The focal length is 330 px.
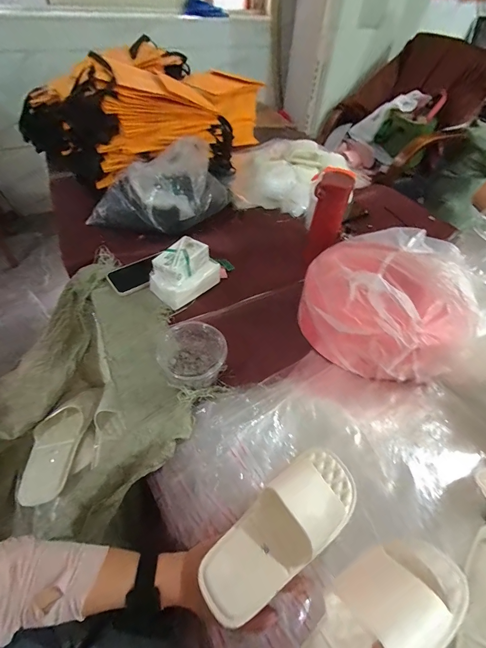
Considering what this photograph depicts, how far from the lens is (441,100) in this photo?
1400mm

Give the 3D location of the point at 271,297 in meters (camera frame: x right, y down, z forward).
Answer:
(0.060, -0.055, 0.699)

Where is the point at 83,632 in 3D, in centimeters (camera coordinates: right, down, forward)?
(-20.2, 39.0, 41.6)

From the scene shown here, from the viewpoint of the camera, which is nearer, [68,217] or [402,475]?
[402,475]

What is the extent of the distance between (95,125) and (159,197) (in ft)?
1.000

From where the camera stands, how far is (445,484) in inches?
18.04

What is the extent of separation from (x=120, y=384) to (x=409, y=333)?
0.481 meters

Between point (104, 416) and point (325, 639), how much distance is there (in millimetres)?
527

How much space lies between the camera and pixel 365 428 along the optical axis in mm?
513

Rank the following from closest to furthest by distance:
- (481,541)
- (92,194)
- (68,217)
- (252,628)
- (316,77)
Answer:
(252,628), (481,541), (92,194), (68,217), (316,77)

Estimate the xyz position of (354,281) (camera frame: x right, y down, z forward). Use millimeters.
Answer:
(170, -64, 501)

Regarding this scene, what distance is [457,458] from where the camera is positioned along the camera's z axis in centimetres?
48.3

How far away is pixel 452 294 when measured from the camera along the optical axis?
1.772 ft

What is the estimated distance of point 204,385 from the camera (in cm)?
55.1

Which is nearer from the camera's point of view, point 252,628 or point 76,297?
point 252,628

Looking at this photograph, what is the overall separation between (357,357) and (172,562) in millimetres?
394

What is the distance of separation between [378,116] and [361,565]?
5.773 ft

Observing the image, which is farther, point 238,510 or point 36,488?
point 36,488

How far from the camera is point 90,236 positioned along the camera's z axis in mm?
1326

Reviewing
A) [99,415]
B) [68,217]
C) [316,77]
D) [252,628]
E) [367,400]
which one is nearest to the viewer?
[252,628]

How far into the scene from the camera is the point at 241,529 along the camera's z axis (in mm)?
413

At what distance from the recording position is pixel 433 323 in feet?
1.630

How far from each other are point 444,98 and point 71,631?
1.988 metres
